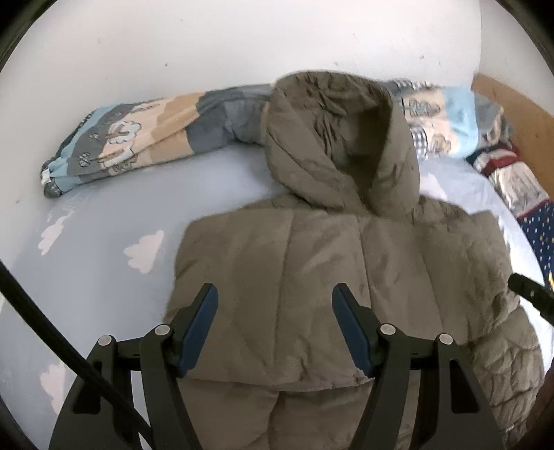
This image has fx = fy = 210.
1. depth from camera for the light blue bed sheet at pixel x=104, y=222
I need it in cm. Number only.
34.7
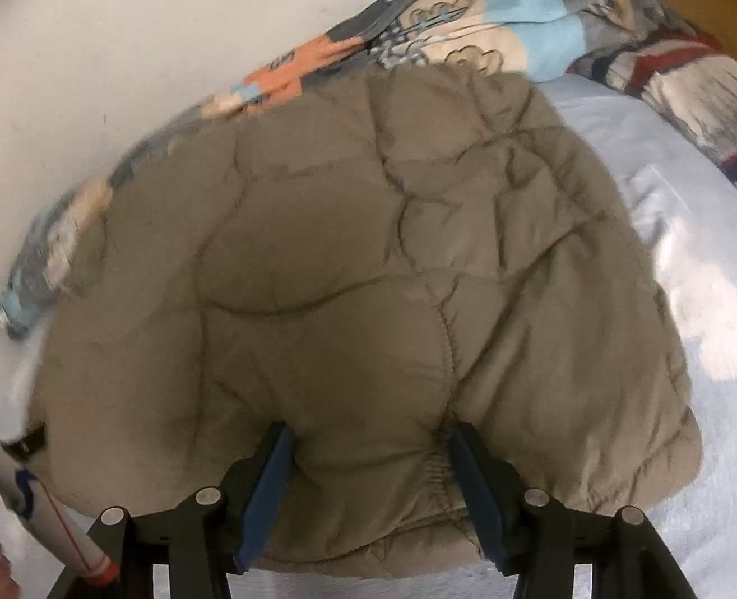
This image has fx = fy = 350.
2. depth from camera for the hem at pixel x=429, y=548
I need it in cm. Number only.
9.1
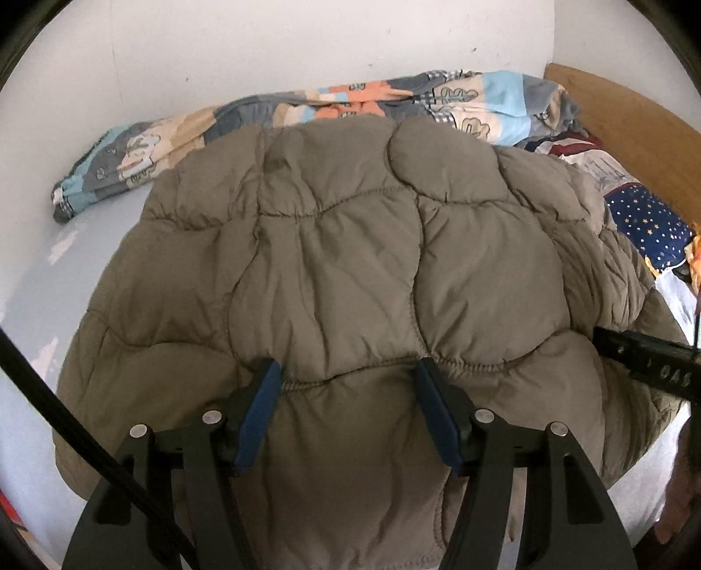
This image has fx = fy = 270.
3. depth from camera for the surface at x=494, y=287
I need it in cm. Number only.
10.9
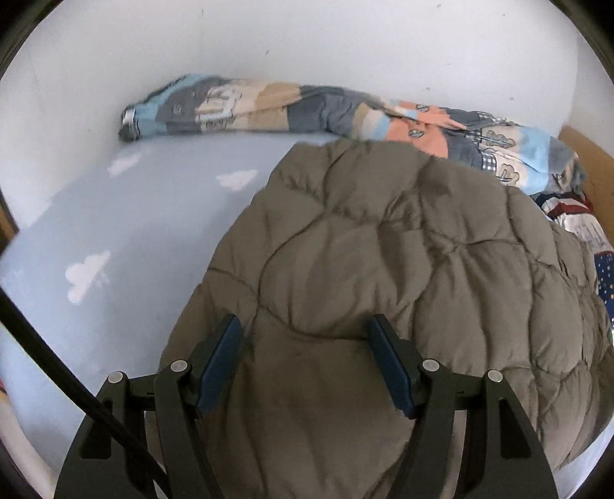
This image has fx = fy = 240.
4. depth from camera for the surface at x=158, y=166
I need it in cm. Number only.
44.6
